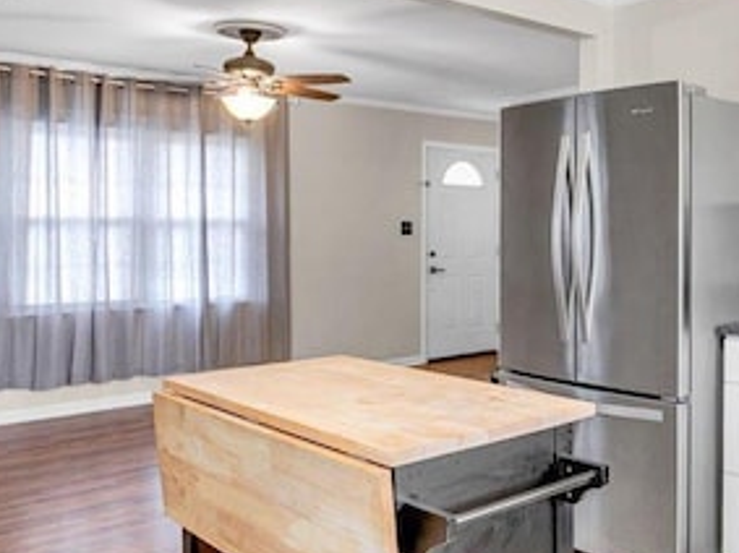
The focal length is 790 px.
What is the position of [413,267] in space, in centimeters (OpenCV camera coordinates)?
(47, -10, 779)

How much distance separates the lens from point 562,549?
1563mm

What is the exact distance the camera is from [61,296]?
5983 mm

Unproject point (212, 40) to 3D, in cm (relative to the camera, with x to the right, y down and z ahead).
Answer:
(-98, -154, 524)

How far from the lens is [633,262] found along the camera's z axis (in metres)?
2.84

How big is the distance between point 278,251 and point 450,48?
242 cm

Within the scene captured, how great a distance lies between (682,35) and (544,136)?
1.07 meters

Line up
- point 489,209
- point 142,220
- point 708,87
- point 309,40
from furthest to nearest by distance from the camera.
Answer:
point 489,209
point 142,220
point 309,40
point 708,87

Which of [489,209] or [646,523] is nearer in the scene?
[646,523]

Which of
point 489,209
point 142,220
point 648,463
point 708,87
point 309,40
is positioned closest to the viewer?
point 648,463

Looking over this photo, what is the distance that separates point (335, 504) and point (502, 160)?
230 centimetres

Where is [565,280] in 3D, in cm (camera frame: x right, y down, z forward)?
(79, 1, 309)

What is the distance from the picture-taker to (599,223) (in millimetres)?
2955

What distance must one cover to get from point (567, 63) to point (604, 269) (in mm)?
3115

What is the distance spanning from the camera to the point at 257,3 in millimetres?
4358

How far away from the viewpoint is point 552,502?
154 centimetres

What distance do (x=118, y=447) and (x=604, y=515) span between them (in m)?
3.33

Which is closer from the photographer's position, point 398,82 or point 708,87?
point 708,87

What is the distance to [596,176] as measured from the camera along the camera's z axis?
2.96 m

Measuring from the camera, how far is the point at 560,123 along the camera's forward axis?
122 inches

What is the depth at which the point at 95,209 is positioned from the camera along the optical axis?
6075mm

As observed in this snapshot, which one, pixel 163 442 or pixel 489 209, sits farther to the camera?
pixel 489 209

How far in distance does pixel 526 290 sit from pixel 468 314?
4.97 m
